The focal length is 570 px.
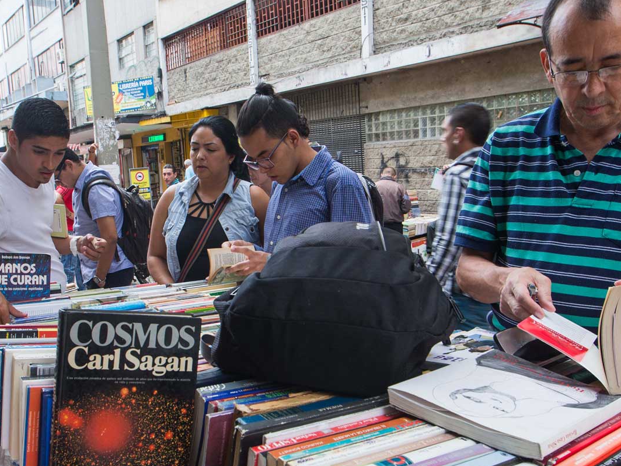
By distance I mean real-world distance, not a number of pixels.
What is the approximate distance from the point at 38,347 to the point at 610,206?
153 centimetres

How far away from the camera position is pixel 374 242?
1359 millimetres

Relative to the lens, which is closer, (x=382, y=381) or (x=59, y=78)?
(x=382, y=381)

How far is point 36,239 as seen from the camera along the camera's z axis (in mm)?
2776

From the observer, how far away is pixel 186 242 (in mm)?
3194

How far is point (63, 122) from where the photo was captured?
2643 millimetres

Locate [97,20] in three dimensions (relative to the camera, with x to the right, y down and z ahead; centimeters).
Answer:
(-326, -327, 900)

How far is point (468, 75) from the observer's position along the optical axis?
10.2 metres

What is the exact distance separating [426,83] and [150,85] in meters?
10.9

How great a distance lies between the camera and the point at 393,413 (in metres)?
1.17

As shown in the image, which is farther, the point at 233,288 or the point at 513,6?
the point at 513,6

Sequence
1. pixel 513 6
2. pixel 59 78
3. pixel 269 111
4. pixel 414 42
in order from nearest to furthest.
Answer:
pixel 269 111
pixel 513 6
pixel 414 42
pixel 59 78

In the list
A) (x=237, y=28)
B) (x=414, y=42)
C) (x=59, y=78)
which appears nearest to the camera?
(x=414, y=42)

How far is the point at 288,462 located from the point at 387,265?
1.61 ft

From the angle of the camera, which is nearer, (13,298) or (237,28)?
(13,298)

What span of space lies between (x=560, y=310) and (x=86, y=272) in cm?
344

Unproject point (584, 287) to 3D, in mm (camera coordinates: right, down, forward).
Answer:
(739, 147, 1507)

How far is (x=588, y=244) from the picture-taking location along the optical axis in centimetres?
151

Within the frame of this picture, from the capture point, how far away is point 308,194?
2.62 meters

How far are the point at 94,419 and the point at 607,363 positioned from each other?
3.48 ft

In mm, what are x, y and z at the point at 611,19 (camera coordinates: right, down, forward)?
(713, -504, 1325)

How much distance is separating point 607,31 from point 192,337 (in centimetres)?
119

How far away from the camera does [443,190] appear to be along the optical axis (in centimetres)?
350
